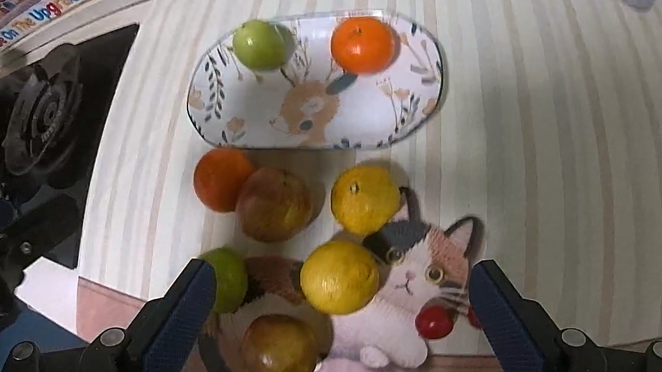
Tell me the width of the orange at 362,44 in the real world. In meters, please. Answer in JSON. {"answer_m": 0.068}
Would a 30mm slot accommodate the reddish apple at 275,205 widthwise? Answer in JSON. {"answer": false}
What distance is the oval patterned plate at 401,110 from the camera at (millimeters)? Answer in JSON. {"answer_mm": 336}
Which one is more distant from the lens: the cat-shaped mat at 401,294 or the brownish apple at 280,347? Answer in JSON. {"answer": "cat-shaped mat"}
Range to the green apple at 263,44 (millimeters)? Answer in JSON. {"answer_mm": 340}
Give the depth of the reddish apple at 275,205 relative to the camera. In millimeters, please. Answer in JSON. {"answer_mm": 282}
